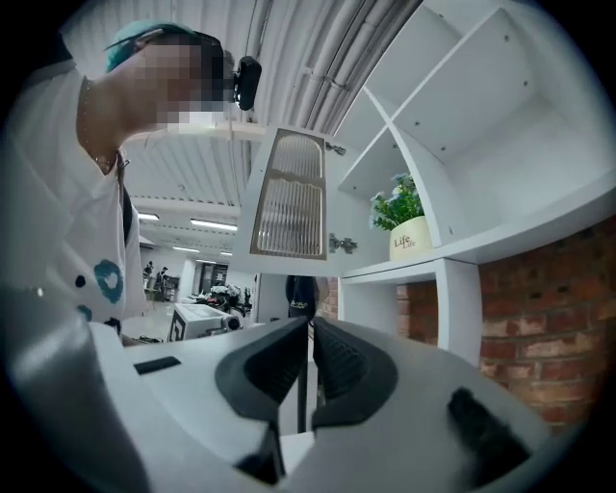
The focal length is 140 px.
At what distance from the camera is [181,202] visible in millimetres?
2689

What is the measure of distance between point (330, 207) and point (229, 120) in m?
1.60

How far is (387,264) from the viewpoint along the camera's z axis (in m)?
0.25

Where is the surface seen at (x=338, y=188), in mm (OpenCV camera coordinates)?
(106, -209, 509)

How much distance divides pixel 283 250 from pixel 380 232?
36.3 cm

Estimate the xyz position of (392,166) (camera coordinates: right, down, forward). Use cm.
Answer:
(25.9, -24.8, 38.8)

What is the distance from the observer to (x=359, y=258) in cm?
44.7

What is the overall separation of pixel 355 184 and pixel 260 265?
41.6 centimetres

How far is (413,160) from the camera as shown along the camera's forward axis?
0.693 ft

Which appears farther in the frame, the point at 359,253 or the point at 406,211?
the point at 359,253

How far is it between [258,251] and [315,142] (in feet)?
1.71

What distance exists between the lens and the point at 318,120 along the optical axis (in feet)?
3.43

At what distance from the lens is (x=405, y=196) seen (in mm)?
259

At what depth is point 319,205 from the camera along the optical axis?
0.47 m

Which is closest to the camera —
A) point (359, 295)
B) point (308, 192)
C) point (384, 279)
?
point (384, 279)

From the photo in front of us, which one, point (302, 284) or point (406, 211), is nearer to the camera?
point (406, 211)

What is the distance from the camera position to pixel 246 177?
2243 millimetres
